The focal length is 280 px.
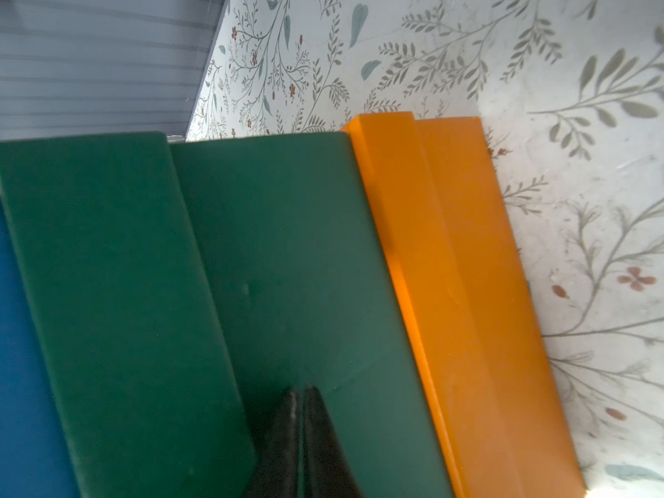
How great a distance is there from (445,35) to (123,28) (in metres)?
0.534

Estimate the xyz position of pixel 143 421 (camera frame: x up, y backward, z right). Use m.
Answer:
(-0.041, -0.068, -0.048)

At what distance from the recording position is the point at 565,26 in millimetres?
159

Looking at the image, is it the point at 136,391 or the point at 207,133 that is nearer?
the point at 136,391

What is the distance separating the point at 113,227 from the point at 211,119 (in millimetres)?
604

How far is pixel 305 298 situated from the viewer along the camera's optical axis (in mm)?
103

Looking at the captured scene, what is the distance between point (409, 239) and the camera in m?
0.134

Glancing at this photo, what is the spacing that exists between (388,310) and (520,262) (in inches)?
4.99

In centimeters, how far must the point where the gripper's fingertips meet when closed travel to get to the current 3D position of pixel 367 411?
3.1

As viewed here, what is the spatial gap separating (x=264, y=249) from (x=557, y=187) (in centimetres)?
17.9

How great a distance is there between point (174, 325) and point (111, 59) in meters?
0.652

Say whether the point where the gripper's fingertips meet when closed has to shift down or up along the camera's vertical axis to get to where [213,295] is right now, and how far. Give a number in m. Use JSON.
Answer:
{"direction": "up", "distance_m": 0.036}

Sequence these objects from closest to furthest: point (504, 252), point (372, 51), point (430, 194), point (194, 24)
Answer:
point (430, 194)
point (504, 252)
point (372, 51)
point (194, 24)

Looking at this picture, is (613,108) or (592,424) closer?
(613,108)

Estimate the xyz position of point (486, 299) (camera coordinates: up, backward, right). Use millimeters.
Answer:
(-26, -169, 86)

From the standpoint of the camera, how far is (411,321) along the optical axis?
0.130 m

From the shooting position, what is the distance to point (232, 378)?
0.268 ft

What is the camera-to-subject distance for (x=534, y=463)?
173 millimetres

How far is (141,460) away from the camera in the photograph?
67 mm

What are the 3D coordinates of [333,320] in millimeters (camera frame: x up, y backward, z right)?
(-26, -109, 0)

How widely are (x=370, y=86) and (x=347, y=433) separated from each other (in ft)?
0.837

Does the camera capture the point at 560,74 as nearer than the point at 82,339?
No

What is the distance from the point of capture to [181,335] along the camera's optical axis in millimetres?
75

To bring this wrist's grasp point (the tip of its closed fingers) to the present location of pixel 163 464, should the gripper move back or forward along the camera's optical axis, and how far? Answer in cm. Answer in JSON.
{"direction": "back", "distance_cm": 2.6}

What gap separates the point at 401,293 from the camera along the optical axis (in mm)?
130

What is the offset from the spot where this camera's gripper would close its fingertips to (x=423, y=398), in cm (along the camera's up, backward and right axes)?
(-1.4, -3.7, 5.0)

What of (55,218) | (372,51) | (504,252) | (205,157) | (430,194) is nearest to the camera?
(55,218)
